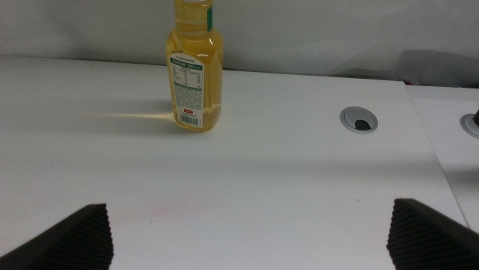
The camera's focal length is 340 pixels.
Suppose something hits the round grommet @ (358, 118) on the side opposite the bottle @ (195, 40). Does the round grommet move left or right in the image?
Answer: left
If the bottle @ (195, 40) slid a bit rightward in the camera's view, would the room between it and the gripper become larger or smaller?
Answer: smaller
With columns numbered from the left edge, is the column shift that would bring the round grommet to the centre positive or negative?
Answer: negative
